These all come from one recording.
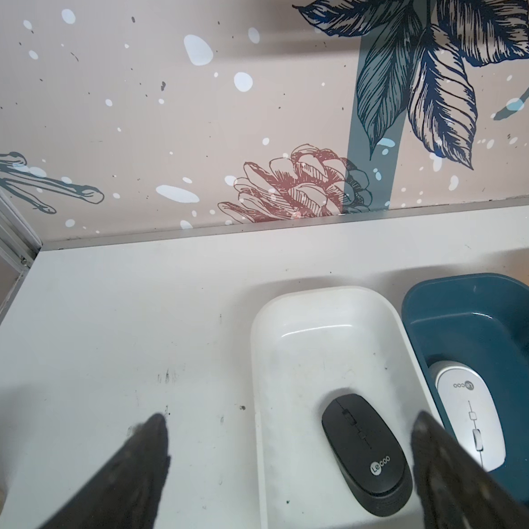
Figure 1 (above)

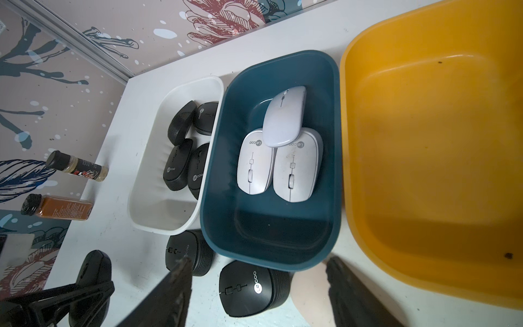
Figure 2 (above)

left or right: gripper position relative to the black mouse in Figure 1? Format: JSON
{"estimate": "left"}
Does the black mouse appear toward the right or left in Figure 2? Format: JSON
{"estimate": "left"}
